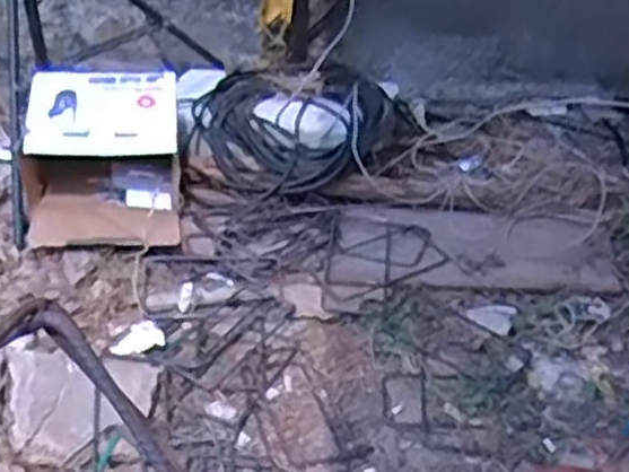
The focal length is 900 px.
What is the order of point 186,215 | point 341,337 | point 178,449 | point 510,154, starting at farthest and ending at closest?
point 510,154
point 186,215
point 341,337
point 178,449

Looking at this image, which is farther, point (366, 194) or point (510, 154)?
point (510, 154)

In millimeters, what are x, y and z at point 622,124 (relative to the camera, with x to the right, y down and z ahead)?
(520, -188, 1534)

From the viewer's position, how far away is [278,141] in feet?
4.598

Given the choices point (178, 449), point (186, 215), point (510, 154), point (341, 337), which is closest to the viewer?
point (178, 449)

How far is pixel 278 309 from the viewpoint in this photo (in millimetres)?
1226

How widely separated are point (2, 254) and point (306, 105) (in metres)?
0.537

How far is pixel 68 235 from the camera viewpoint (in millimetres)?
1245

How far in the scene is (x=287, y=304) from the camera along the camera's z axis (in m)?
1.230

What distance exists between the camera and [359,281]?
4.202 feet

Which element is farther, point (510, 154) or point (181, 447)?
point (510, 154)

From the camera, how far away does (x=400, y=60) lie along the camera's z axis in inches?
63.21

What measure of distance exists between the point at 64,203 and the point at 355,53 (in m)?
0.591

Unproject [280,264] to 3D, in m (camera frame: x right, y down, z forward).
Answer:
(-0.048, 0.041, 1.264)

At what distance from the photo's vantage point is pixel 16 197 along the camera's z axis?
1276 millimetres

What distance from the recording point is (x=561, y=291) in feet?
4.064

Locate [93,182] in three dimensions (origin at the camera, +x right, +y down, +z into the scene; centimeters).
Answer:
(-32.9, -8.0, 132.2)

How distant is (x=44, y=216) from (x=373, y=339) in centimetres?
50.4

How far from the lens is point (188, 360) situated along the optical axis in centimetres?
113.7

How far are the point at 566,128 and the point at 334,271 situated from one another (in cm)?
54.1

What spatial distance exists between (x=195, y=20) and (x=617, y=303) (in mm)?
846

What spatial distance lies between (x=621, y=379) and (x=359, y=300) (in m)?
0.352
